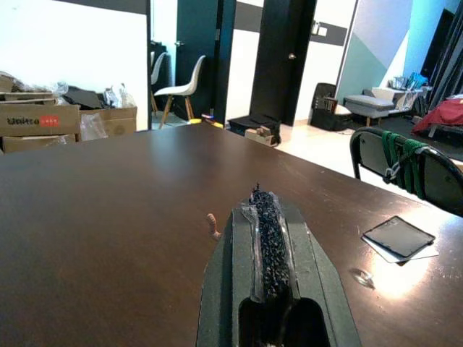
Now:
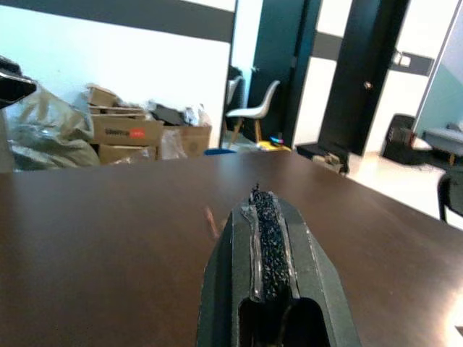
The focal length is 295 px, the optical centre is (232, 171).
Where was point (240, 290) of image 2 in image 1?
on the gripper
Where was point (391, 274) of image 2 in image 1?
hidden
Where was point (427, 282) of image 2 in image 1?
[333, 237]
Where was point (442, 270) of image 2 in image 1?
[347, 223]
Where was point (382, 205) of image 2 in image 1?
[298, 170]
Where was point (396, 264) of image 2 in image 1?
hidden
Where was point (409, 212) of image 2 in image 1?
[322, 173]
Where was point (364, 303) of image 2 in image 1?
hidden
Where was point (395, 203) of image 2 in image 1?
[310, 166]
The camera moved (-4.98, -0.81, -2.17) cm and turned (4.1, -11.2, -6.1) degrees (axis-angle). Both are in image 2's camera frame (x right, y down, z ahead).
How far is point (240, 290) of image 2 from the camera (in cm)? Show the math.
In image 1: it moves with the camera, so can't triangulate
Estimated depth ≈ 6.5 cm
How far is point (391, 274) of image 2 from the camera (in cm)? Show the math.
In image 1: hidden, so can't triangulate
Estimated depth ≈ 35.7 cm
